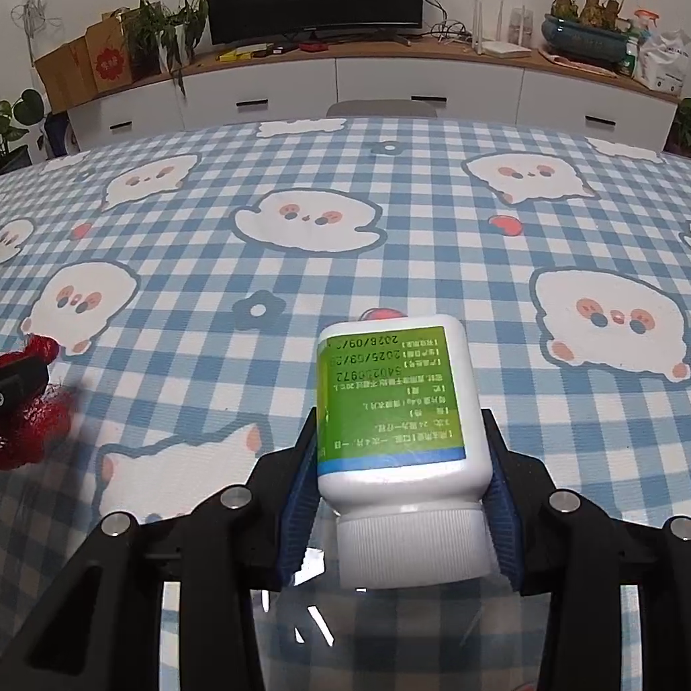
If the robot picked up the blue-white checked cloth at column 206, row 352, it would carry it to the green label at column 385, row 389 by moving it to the right in the frame.
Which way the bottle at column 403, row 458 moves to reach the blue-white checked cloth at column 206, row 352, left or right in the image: left.
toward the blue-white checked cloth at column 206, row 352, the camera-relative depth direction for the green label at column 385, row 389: farther
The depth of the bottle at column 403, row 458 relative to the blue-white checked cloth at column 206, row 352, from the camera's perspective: closer.
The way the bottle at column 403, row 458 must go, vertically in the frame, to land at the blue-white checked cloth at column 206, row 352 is up.
